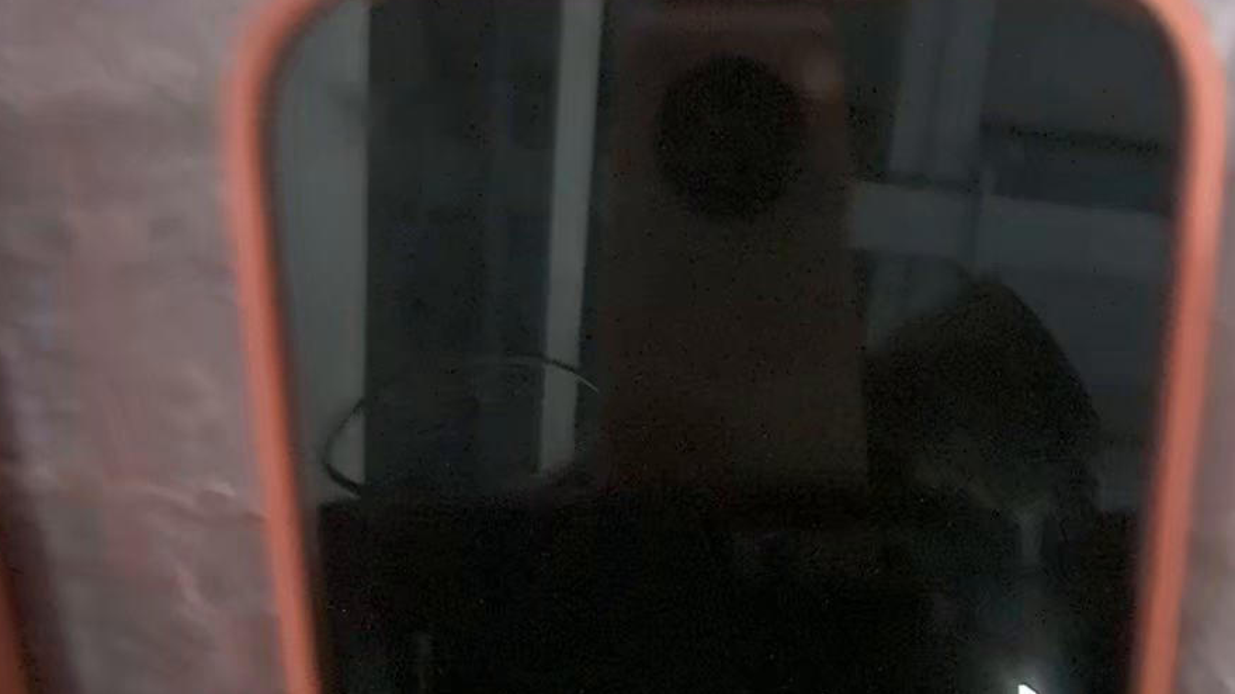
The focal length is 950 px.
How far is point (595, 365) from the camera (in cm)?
8.1
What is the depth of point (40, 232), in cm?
8.3
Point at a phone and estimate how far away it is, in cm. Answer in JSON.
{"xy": [727, 235], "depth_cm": 7.9}
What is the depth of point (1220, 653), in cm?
9.2
